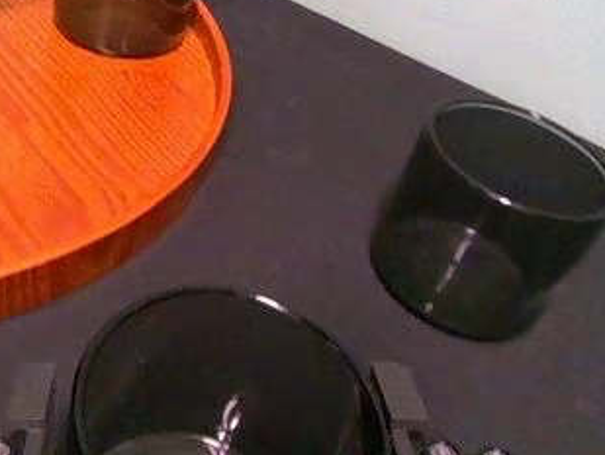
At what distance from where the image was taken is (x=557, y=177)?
0.976 feet

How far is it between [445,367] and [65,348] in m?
0.124

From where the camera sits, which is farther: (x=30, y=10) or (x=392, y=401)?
(x=30, y=10)

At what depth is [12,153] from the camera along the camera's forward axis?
0.911ft

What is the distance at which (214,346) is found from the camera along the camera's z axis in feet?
0.640

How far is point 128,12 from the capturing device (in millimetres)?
334

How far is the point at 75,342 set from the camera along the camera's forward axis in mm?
230

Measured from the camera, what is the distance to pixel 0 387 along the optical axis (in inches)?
8.27

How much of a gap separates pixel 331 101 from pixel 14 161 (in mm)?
165

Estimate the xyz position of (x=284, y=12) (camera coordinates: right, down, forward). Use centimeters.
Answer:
(-1.0, -12.5, 44.5)

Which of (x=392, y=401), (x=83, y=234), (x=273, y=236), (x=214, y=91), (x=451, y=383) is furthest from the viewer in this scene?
(x=214, y=91)

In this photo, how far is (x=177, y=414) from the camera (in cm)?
19.8

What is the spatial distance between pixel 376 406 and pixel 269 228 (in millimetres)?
130

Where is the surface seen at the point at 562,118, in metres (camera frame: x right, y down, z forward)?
(0.136, -0.059, 0.429)

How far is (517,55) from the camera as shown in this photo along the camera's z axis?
0.424 meters

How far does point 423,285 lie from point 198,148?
9.5 centimetres

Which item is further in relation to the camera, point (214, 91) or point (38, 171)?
point (214, 91)
